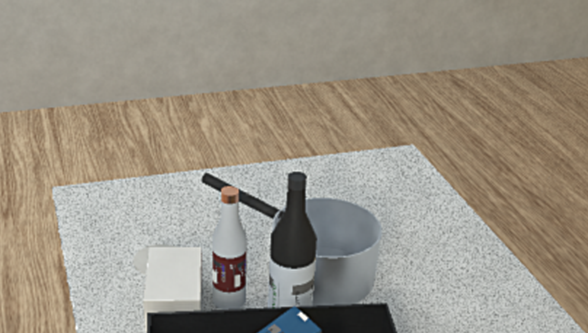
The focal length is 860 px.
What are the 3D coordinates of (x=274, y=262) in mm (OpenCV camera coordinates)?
(-32, 157, 1397)

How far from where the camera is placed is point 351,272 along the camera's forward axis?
4.940 feet

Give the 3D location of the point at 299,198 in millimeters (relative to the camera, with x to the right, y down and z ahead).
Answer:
(8, 50, 1348)

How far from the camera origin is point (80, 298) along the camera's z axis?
1528mm

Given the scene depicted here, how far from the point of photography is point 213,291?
4.996 ft

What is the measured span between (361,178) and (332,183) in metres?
0.074

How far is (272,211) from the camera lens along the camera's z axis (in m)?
1.601

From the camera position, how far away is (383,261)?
1675 millimetres

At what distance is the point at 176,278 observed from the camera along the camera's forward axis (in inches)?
58.28

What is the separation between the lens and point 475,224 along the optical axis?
180.5 centimetres

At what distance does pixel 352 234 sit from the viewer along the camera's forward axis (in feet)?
5.461

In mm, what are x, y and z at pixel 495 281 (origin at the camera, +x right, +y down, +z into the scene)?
(384, 219, 1633)

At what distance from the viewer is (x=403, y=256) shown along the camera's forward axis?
169.1 cm
